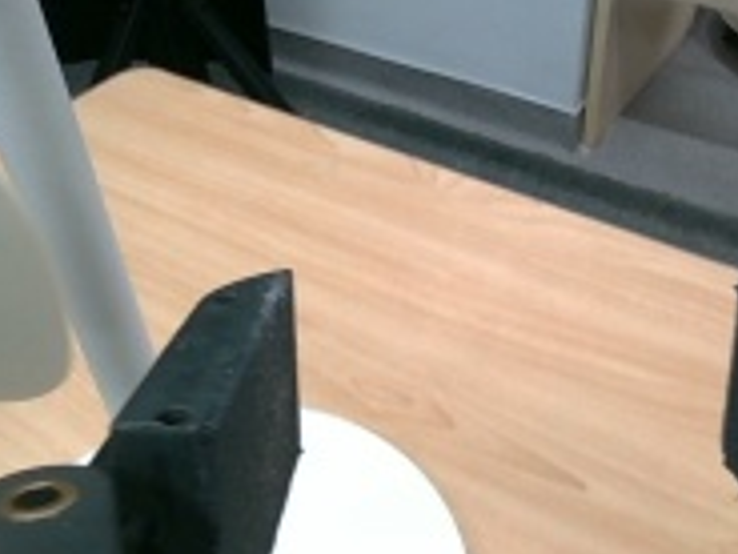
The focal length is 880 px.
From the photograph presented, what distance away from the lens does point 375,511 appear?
1.261ft

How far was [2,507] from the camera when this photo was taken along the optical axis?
6.7 centimetres

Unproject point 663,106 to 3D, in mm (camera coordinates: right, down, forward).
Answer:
(616, -355, 1772)

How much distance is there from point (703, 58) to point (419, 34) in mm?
691

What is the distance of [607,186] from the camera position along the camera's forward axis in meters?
1.588

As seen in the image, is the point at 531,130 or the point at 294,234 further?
the point at 531,130

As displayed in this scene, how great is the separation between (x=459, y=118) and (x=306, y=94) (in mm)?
334

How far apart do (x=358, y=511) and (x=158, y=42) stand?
1.412 meters

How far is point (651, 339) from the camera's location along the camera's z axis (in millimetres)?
463

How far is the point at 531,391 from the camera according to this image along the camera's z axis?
0.443 m

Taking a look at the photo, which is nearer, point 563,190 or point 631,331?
point 631,331

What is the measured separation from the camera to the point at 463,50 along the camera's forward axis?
165.9 centimetres

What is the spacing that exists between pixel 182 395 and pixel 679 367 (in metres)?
0.412

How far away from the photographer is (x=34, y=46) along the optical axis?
18.7 cm

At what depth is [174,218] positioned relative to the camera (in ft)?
1.877

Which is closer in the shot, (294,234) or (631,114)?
(294,234)

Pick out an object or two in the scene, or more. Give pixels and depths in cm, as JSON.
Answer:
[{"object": "pole", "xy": [26, 118], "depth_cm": 19.4}]

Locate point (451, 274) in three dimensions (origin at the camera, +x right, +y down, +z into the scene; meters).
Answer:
(0.050, -0.001, 0.513)
